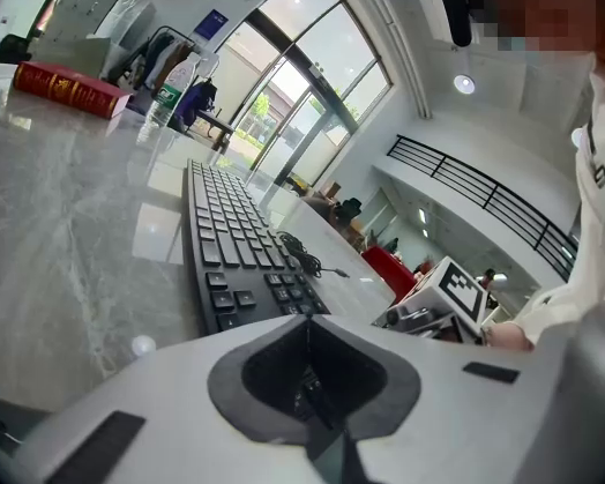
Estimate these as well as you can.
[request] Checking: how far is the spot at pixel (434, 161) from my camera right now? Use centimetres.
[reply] 361.1cm
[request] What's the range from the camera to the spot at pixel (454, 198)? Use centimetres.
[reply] 314.9cm
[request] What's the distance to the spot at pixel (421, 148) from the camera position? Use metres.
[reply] 3.847m
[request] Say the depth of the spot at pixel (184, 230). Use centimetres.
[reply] 16.2cm
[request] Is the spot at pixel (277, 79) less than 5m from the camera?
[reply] yes
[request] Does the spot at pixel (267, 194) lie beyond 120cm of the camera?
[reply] no
